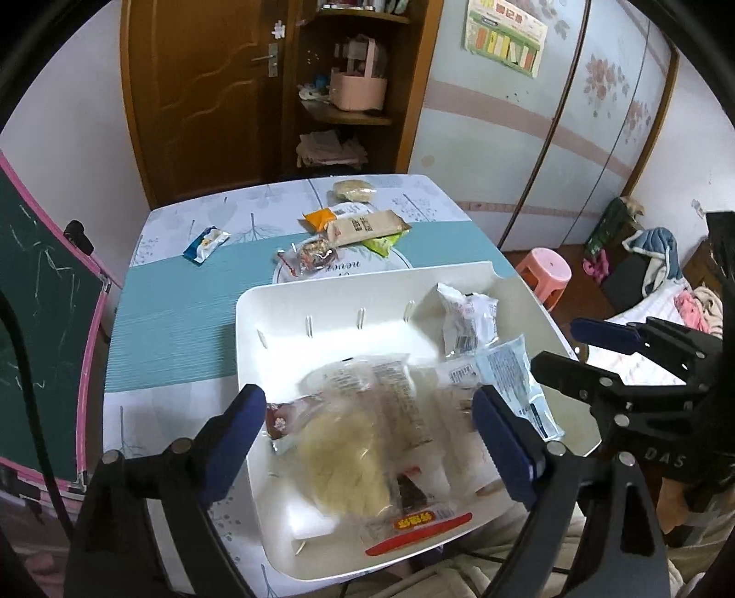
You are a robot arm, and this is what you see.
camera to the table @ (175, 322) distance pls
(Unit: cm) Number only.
30.2
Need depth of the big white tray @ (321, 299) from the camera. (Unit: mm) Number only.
278
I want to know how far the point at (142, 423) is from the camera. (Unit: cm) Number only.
21.8
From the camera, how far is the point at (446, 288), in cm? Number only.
30.5
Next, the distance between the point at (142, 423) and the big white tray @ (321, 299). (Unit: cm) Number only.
24.8
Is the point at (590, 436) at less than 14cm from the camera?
nope
